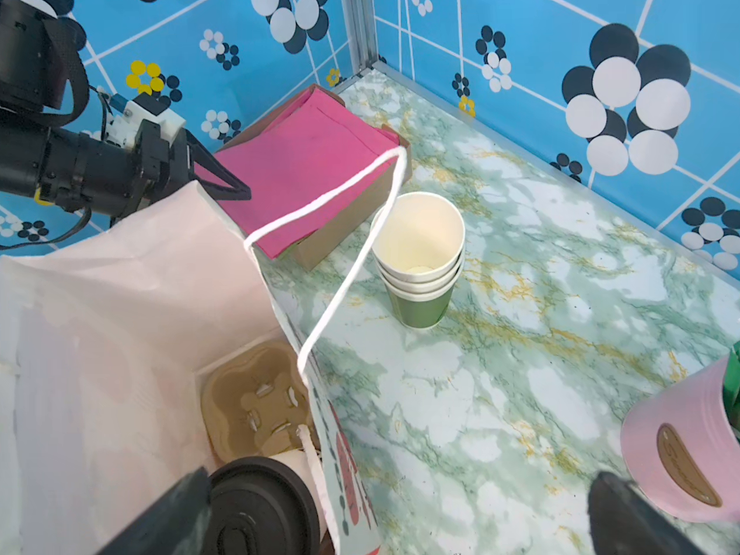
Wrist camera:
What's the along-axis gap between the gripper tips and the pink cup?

Approx. 139 millimeters.

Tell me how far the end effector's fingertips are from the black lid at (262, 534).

Approx. 180 millimeters.

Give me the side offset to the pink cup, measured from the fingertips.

222 millimeters to the right.

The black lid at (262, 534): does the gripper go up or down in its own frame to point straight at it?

Down.

